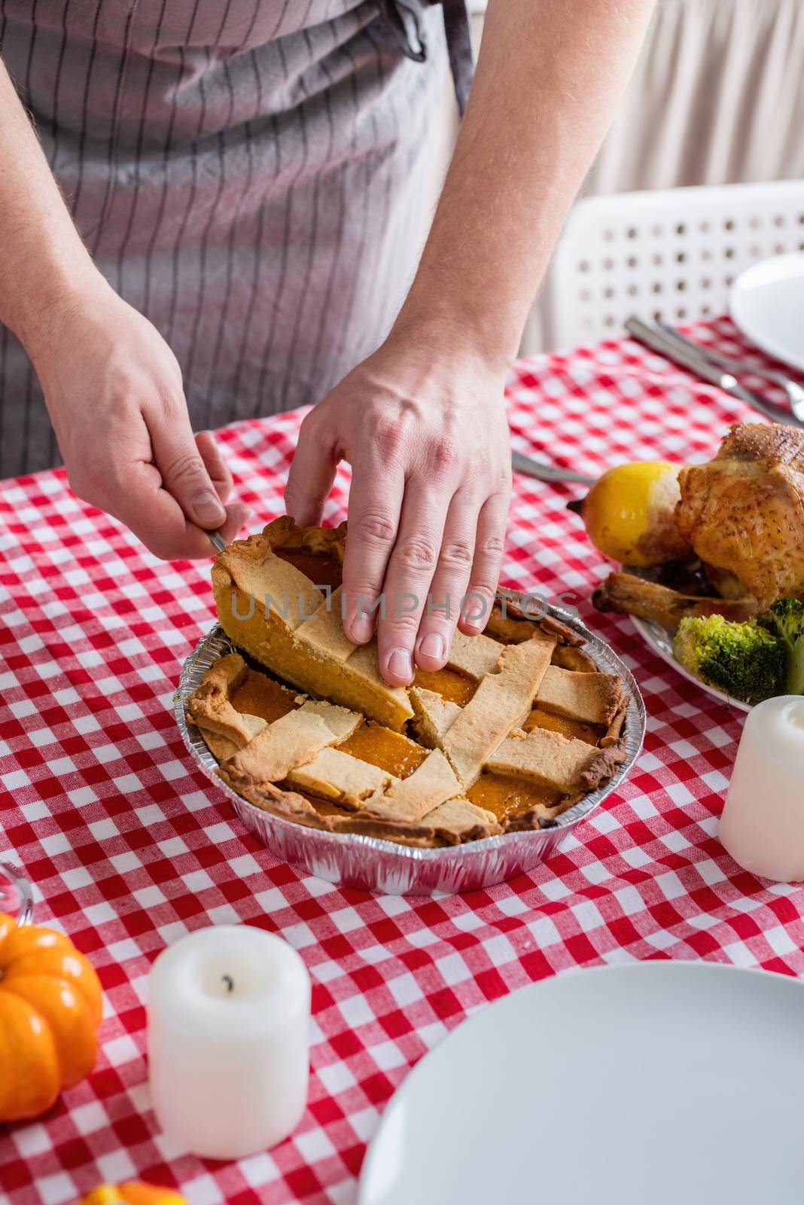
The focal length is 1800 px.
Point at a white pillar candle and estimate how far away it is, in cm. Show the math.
Location: (227, 1040)
Endpoints: (225, 1158), (230, 927)
Span in the image = sqrt((230 - 225)^2 + (1158 - 927)^2) = 231 px
Real span: about 9.6 cm
Distance = focal length * real span / span in the image = 1800 * 9.6 / 231 = 74.8 cm
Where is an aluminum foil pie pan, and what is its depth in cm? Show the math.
Location: (390, 855)
Endpoints: (217, 787), (596, 805)
Span in the image = sqrt((596 - 217)^2 + (805 - 787)^2) = 379 px
Real span: about 18.5 cm
Distance = focal length * real span / span in the image = 1800 * 18.5 / 379 = 87.9 cm
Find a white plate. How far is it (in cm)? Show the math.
Location: (667, 656)
Endpoints: (629, 617), (749, 710)
Span in the image = sqrt((749 - 629)^2 + (710 - 617)^2) = 152 px
Real span: about 8.7 cm
Distance = focal length * real span / span in the image = 1800 * 8.7 / 152 = 103.0 cm
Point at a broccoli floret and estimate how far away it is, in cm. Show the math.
Location: (732, 656)
Endpoints: (677, 633), (784, 678)
Span in the image = sqrt((784 - 677)^2 + (678 - 633)^2) = 116 px
Real span: about 6.3 cm
Distance = focal length * real span / span in the image = 1800 * 6.3 / 116 = 97.8 cm
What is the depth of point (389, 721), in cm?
93.9
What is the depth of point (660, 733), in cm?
101.4
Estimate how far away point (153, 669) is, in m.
1.05
